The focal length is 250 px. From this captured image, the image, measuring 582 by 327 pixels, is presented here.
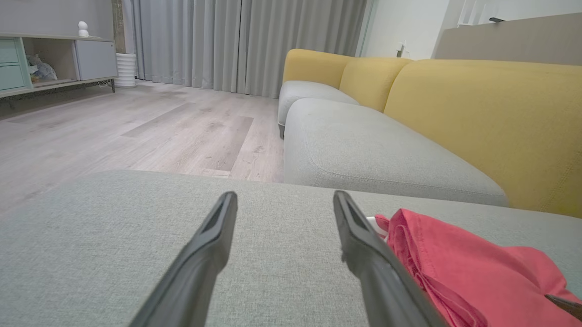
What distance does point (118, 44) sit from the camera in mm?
2609

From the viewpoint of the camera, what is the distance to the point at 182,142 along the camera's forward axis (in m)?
1.481

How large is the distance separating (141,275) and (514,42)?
5.197ft

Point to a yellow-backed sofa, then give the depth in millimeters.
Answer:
[488, 118], 804 millimeters

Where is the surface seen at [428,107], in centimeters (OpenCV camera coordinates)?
(62.8, -25.5, 114.3)

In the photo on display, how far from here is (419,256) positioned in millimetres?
189

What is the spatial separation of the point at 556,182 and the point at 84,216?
949 millimetres

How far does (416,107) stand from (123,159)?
1.479 meters

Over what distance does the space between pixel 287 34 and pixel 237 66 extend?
784 millimetres

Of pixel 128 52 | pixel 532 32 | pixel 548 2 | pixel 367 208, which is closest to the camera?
pixel 367 208

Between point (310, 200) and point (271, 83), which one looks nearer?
point (310, 200)

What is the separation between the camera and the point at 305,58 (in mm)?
2659

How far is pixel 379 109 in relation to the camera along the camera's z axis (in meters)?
1.656

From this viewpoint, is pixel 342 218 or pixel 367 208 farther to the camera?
pixel 367 208

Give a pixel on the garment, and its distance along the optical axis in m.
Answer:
[463,273], 0.188 m

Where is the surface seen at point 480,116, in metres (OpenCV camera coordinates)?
(0.642, -0.161, 0.842)

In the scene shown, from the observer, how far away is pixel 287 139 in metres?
1.136

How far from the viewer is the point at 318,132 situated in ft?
2.692

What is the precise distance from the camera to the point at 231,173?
47.77 inches

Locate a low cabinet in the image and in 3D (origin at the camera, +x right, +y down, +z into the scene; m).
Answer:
(22,63), at (-1.696, -0.641, 1.441)
